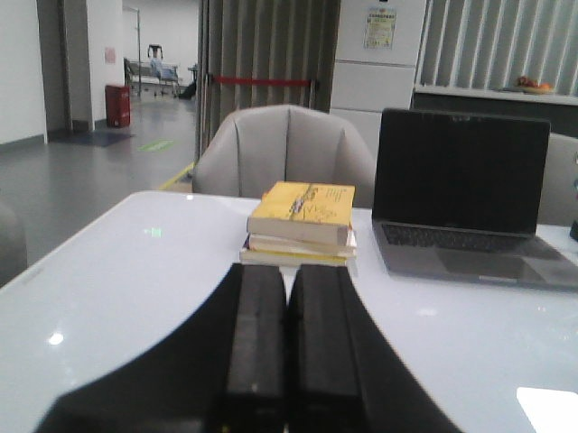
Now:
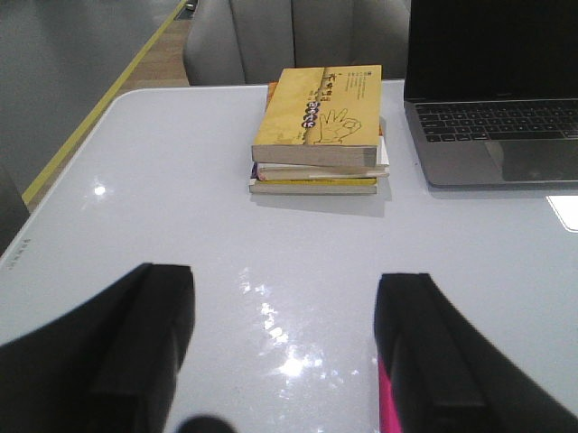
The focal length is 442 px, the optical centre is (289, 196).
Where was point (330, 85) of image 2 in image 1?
[313, 193]
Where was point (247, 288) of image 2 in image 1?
hidden
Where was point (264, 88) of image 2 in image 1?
[257, 202]
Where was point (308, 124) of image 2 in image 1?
[294, 211]
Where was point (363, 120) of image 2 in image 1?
[338, 212]
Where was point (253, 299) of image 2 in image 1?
hidden
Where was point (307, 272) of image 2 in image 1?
hidden
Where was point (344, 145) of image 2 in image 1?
[322, 223]
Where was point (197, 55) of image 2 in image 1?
[205, 177]
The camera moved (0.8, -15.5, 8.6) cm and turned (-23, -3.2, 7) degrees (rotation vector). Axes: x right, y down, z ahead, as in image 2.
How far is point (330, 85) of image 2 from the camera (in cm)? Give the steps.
In image 1: (313, 193)
Lens distortion: small
With the camera's turn undone = (313, 193) rotated by (23, 3.2, -7) degrees = (329, 0)
Shift in y = 0 - 85 = -85 px
Pixels from centre = 0 - 196 = -196 px
Depth = (focal length * move down - pixels from centre * move ahead) / shift = (442 * (-15.5) - (-196) * 8.6) / (-85) = (-6851 - (-1685.6)) / (-85) = -5165.4 / (-85) = 60.8 cm
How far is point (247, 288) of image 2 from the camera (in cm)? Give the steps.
In image 1: hidden, so can't triangulate
Estimated depth ~ 43.1 cm
